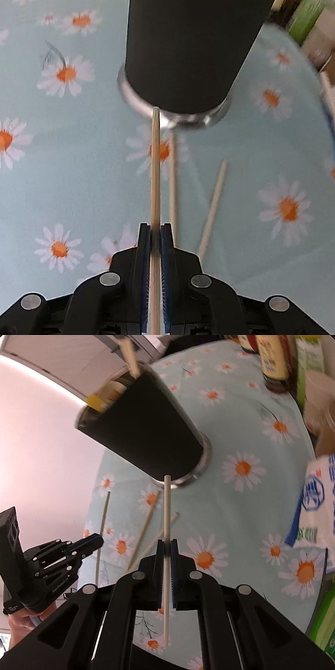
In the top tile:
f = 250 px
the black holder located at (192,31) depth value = 143 mm
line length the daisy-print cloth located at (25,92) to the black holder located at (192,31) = 182 mm
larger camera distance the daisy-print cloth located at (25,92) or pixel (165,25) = the daisy-print cloth located at (25,92)
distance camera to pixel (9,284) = 151 mm
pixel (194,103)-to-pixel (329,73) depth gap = 76 mm
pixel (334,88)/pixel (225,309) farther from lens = pixel (334,88)
